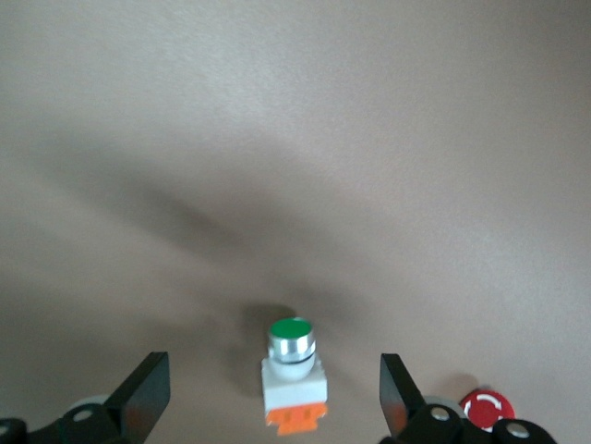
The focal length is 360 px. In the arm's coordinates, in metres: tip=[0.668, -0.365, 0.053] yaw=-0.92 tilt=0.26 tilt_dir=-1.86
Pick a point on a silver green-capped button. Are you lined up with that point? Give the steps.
Silver green-capped button: pixel (295, 374)
Where the gripper would land: (266, 300)
Error right in the picture ≈ 0.012 m
Error up in the picture ≈ -0.035 m
Picture right, in the arm's axes = (cos(yaw), sin(yaw)) = (cos(-0.92), sin(-0.92)) = (0.606, -0.796)
Picture up, in the arm's axes = (-sin(yaw), cos(yaw)) = (0.796, 0.606)
Move = error right × picture right + error up × picture up = 0.012 × (0.606, -0.796) + (-0.035) × (0.796, 0.606) = (-0.021, -0.031) m
Goal = tip + move = (0.668, -0.365) + (-0.021, -0.031) = (0.647, -0.396) m
Length of the move = √((-0.021)² + (-0.031)²) = 0.037 m
Lined up (within 0.02 m)? 0.037 ≥ 0.02, so no
